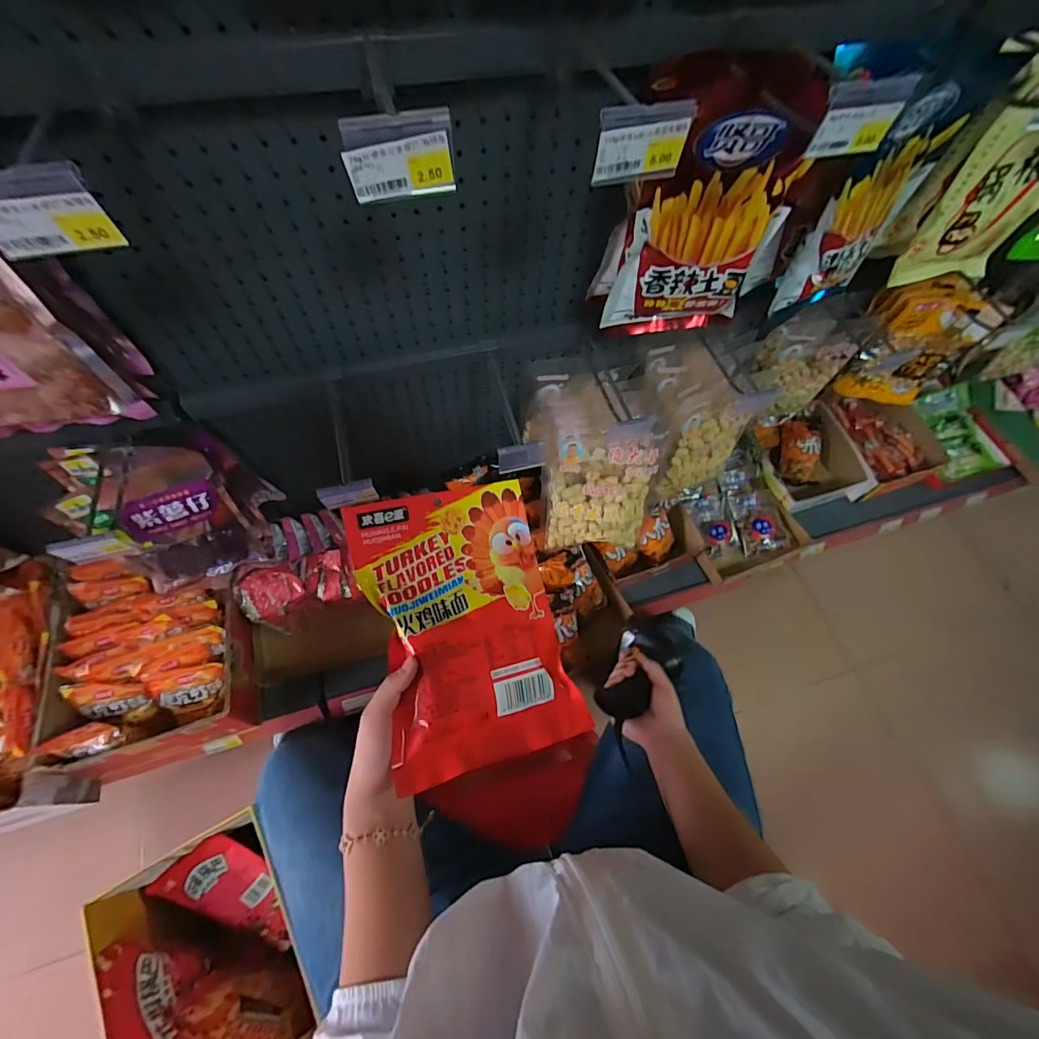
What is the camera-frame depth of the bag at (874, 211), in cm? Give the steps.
Opposite edges: (957, 79), (780, 318)
Physical size across the view ~ 35.7 cm
Apparent size = sqrt((957 - 780)**2 + (318 - 79)**2) = 297 px
Focal length ~ 480 px
Depth = focal length * physical size / apparent size = 480 * 35.7 / 297 = 57.7 cm
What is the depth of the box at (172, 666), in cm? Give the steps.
Opposite edges: (38, 708), (258, 708)
Physical size across the view ~ 37.0 cm
Apparent size = 258 - 38 = 220 px
Depth = focal length * physical size / apparent size = 480 * 37.0 / 220 = 80.7 cm
